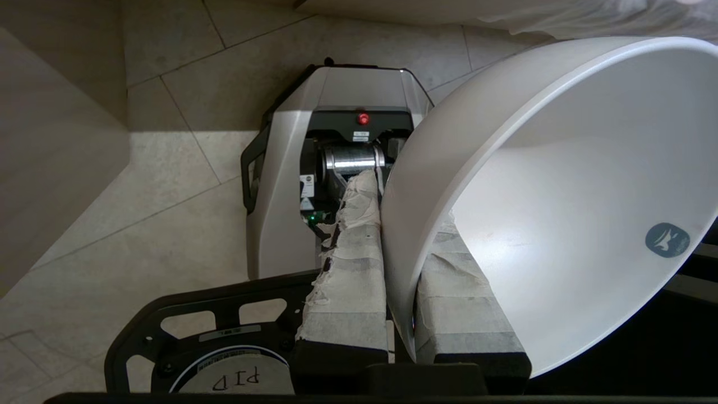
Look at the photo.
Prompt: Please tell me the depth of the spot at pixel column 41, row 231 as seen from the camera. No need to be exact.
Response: 47 centimeters.

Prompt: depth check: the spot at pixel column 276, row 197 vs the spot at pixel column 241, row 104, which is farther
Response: The spot at pixel column 241, row 104.

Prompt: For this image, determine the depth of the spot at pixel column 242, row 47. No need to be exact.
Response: 98 centimeters.

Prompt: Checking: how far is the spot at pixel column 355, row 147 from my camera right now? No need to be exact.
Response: 95 centimeters.

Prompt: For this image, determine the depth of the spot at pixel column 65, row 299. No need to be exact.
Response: 104 centimeters.

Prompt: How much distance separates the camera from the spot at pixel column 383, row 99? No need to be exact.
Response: 91 centimeters.

